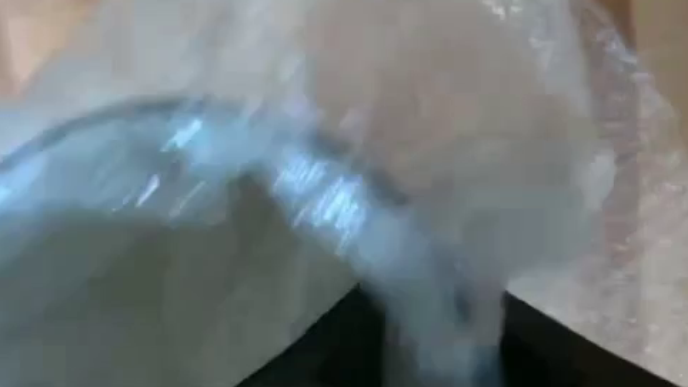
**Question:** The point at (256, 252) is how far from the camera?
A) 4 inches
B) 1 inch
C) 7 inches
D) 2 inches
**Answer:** C

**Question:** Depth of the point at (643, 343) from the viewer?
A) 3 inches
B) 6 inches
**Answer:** B

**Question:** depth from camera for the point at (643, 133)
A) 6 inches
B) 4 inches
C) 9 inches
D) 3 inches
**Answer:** A

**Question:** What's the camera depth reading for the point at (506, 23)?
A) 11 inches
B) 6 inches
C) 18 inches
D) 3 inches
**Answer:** B

